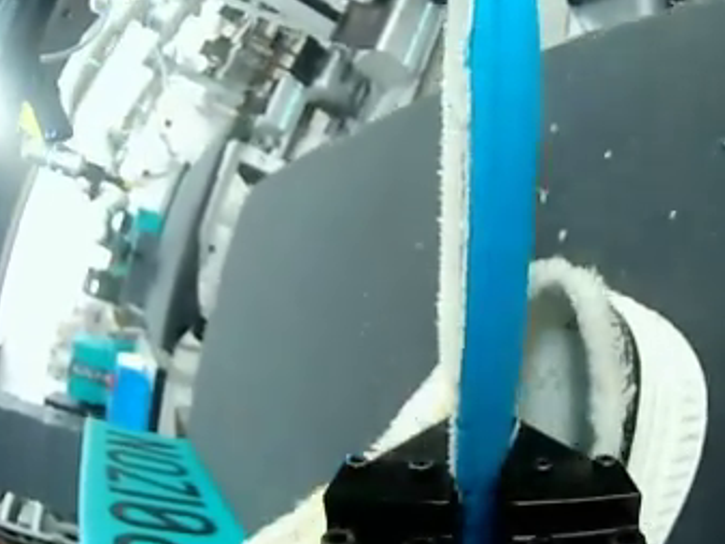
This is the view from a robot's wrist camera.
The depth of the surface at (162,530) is 312 millimeters.
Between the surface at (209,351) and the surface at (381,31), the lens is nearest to the surface at (209,351).
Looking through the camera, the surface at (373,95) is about 2108 millimeters away.
